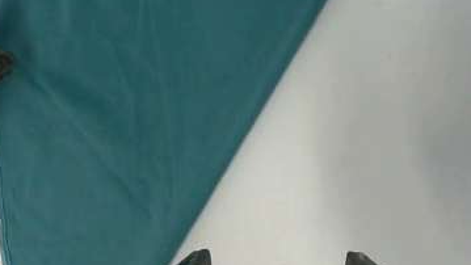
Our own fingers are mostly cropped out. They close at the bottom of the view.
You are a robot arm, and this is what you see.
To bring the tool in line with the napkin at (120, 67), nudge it left.
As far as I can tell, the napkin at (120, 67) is 35.6 cm from the camera.
